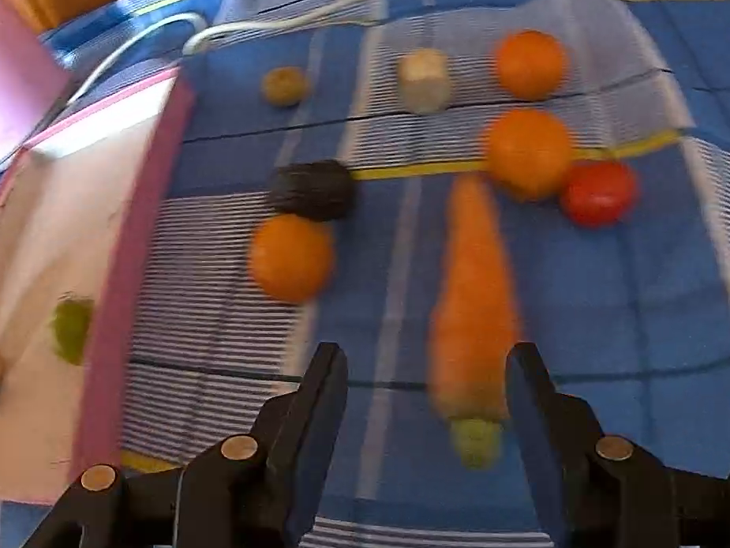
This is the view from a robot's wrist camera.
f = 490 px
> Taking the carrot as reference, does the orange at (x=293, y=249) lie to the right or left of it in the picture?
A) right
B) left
B
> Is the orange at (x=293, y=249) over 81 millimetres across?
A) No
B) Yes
A
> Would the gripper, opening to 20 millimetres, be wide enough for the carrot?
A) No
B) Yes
A
